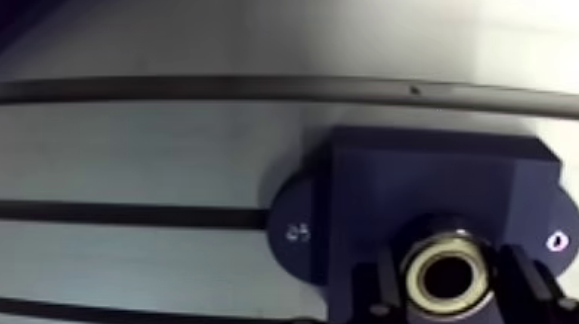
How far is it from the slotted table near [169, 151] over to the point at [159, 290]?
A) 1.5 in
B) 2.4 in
B
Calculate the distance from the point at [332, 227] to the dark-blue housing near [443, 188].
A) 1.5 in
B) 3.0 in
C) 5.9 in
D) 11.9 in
A
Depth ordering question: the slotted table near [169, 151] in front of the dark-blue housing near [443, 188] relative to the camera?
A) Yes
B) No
B
